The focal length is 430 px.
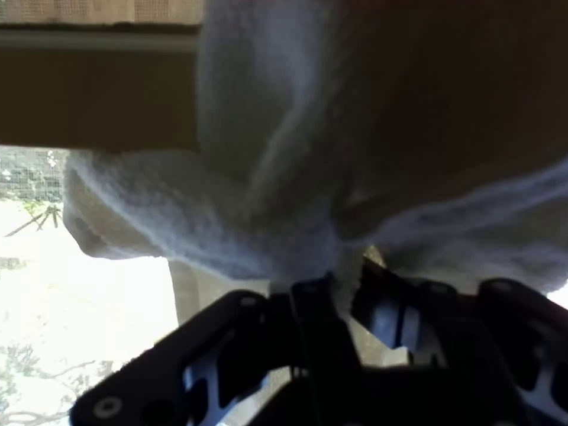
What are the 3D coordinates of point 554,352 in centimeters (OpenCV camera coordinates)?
(6.3, 3.3, 10.7)

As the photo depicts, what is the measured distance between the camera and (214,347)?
102mm

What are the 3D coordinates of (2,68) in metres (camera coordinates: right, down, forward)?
(-0.079, -0.040, 0.116)

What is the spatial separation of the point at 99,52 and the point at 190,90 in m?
0.027

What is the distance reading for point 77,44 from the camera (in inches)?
4.56

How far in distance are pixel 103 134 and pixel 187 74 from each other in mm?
30

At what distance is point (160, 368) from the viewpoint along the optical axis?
3.64 inches

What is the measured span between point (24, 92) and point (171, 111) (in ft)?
0.136

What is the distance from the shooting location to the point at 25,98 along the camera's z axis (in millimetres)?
119

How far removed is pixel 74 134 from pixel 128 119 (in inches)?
0.64

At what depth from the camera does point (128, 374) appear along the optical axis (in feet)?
0.295

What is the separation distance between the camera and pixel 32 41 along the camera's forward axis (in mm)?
115

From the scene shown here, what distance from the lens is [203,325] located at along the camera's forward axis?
0.108m

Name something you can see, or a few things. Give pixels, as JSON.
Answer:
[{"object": "towel", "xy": [248, 206]}]

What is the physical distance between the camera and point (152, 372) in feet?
0.299
